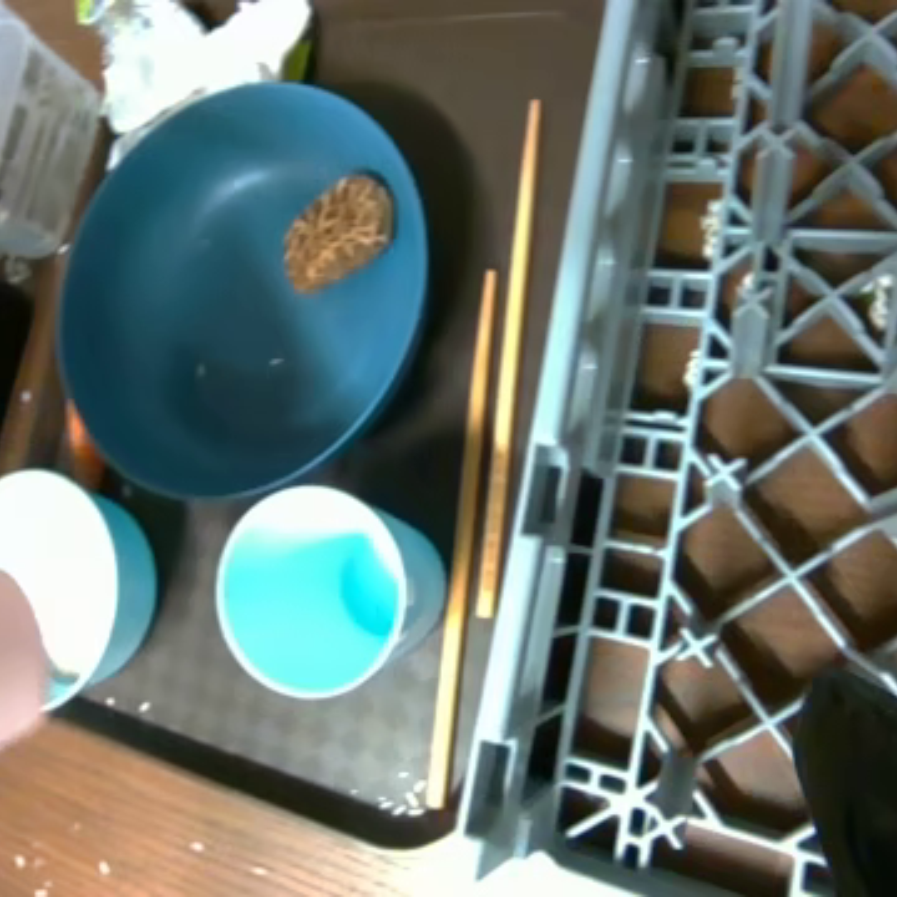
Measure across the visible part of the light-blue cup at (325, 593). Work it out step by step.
Physical size ≈ 7.7 cm
Opposite edges: (276, 692), (369, 507)
Size in the image = √((369 - 276)² + (692 - 507)²) = 207 px
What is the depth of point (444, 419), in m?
0.375
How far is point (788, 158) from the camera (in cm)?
24.9
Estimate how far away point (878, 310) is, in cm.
30.4
